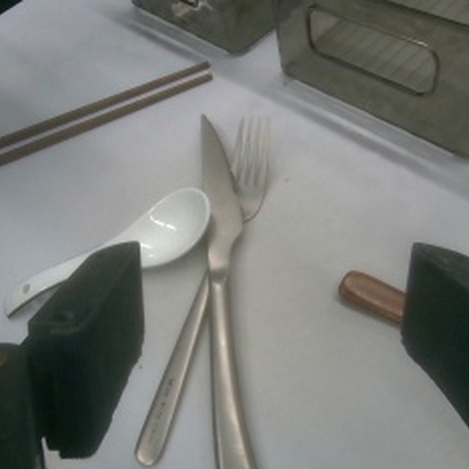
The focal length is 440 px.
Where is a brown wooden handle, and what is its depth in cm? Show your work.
Position in the image: (363, 289)
Endpoints: (367, 310), (381, 281)
Size in the image = sqrt((381 - 367)^2 + (310 - 281)^2) = 32 px
Physical size: about 1.5 cm
Distance = focal length * physical size / size in the image = 440 * 1.5 / 32 = 20.6 cm
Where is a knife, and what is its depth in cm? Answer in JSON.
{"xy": [233, 445], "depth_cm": 18.8}
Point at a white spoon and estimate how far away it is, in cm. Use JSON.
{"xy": [167, 229], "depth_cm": 24.5}
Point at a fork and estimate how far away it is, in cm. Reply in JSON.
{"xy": [251, 163], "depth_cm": 27.1}
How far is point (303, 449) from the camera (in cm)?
18.5
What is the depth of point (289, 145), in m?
0.277
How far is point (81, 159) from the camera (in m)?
0.310
